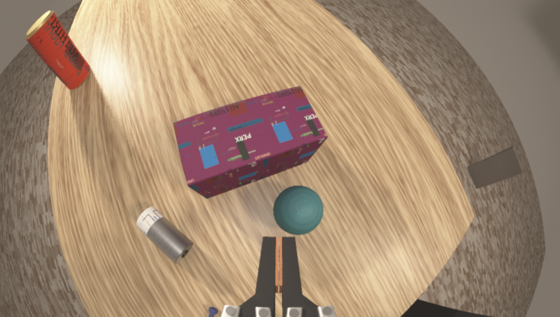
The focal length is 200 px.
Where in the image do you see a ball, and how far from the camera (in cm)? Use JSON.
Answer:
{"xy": [298, 210], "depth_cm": 14.9}

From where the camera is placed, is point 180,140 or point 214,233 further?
point 214,233

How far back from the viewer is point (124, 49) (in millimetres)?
230

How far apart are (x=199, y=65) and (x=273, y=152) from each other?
0.179 metres

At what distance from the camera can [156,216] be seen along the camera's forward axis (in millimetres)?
150

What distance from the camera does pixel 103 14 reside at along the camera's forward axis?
261 millimetres

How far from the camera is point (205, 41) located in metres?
0.248

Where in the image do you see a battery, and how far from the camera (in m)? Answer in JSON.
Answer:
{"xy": [164, 234], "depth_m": 0.143}

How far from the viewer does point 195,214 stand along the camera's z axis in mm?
176

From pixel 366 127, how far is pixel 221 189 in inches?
7.13

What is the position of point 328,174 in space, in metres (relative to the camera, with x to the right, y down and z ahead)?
(0.050, 0.017, 0.207)

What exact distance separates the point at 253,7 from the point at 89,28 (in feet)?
1.250

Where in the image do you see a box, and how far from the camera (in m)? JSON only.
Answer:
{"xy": [247, 140], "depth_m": 0.139}

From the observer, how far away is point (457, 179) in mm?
235

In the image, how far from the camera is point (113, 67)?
0.217 meters

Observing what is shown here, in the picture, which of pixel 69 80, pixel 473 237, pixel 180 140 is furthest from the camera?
pixel 473 237

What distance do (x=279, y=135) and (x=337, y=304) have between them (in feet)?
0.572

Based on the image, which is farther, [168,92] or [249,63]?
[249,63]

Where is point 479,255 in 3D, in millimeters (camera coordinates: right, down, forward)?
(1799, 880, 1059)

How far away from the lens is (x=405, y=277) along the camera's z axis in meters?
0.180
